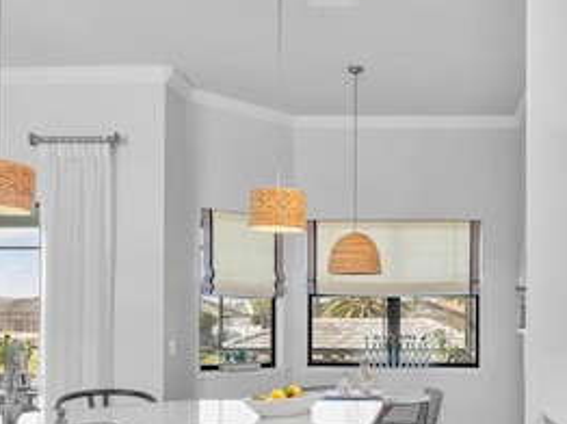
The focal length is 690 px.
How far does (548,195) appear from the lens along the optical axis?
3.36m

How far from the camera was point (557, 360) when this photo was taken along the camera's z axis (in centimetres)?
319

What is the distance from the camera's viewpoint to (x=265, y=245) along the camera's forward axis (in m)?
6.56

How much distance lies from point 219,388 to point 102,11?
3078 mm

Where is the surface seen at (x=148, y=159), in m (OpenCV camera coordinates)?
(-0.99, -0.37, 5.70)

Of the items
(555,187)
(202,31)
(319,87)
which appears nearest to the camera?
(555,187)

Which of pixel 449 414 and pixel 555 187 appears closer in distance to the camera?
pixel 555 187

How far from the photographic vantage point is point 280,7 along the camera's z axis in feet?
14.7

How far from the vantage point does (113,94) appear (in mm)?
5837

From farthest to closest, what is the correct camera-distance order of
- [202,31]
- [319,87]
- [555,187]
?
[319,87] → [202,31] → [555,187]

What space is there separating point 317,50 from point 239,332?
2.69 m

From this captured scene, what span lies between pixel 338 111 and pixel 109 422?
4135mm

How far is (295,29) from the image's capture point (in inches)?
189

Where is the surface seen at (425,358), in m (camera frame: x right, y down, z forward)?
(1.36, 1.40, 6.37)

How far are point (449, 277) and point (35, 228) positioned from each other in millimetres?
3546

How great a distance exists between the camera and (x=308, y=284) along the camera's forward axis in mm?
6602

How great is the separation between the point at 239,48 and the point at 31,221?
7.30ft

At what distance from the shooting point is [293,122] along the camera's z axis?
22.1 ft

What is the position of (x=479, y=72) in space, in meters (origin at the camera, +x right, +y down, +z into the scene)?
(1.52, -1.06, 5.30)

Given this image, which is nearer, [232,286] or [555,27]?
[555,27]

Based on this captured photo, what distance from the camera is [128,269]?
18.3 feet

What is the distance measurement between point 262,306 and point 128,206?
1642 millimetres
